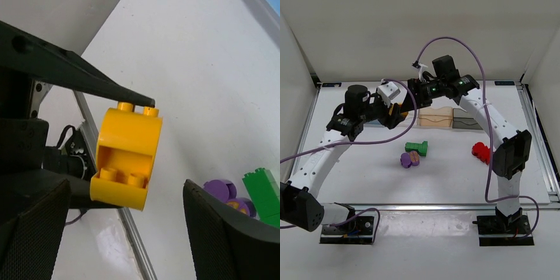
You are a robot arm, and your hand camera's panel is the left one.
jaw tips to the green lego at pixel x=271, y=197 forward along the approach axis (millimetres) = 81
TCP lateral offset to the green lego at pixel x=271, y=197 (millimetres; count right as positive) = +180
